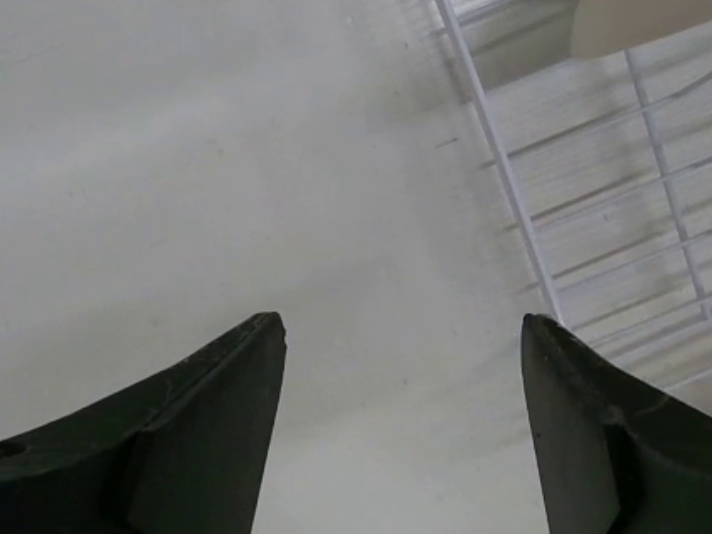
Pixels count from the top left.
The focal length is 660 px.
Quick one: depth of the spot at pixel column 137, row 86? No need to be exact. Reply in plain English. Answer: The range from the camera to the spot at pixel column 137, row 86 is 27cm.
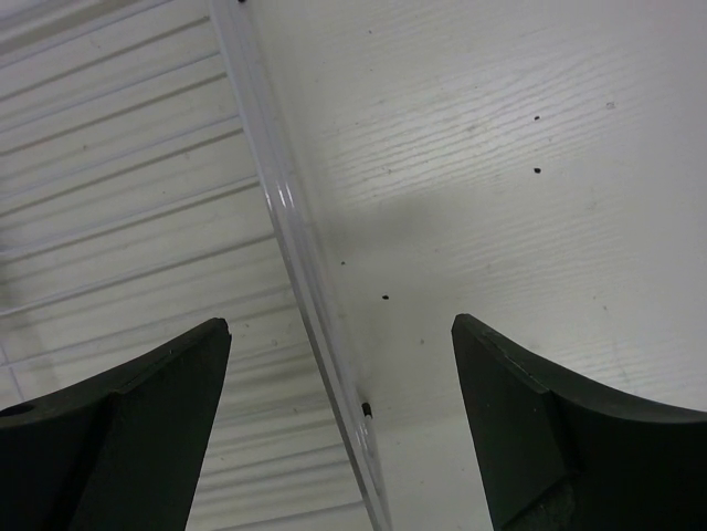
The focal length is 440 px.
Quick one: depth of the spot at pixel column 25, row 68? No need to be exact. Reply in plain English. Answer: The range from the camera to the spot at pixel column 25, row 68 is 24cm.
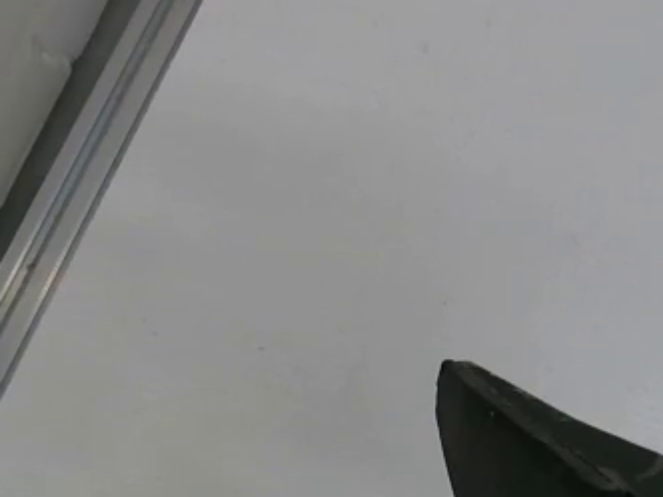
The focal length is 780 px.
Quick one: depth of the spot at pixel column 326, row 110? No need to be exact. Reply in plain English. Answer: The range from the camera to the spot at pixel column 326, row 110 is 32cm.
